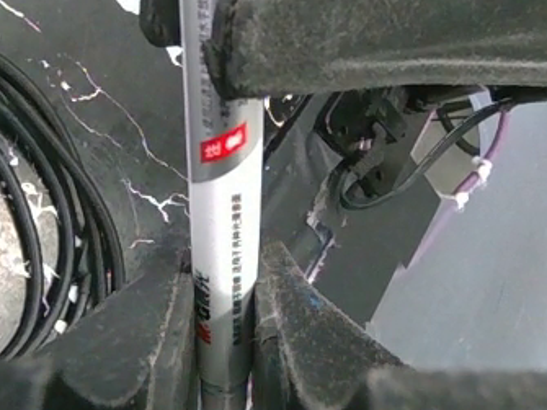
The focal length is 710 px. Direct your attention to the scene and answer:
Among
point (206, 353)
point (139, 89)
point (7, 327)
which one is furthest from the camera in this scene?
point (139, 89)

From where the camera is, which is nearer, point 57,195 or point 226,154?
point 226,154

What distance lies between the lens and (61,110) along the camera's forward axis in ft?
1.05

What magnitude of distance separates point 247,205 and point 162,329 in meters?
0.02

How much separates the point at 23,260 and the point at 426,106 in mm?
302

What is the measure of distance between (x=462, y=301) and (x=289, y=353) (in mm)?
448

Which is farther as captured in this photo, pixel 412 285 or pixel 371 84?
pixel 412 285

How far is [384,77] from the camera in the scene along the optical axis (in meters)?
0.09

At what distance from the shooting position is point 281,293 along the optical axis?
0.10m

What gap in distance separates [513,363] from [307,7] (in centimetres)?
51.2

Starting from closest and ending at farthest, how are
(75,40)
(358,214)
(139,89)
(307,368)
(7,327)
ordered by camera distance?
(307,368), (7,327), (75,40), (139,89), (358,214)

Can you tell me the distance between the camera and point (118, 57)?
0.34 meters

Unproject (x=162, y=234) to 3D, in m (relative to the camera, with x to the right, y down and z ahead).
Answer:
(-0.055, 0.014, 0.350)

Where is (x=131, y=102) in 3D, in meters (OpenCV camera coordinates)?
(-0.071, -0.051, 0.345)

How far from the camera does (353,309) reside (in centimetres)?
43.3

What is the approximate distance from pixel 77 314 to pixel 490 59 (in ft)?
0.83

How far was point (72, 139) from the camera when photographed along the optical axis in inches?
12.70

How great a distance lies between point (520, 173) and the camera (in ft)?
1.89

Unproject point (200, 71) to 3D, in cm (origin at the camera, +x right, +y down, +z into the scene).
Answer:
(-0.9, -1.6, 8.5)

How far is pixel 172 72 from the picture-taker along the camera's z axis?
14.30 inches

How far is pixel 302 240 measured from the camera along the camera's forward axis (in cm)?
41.2
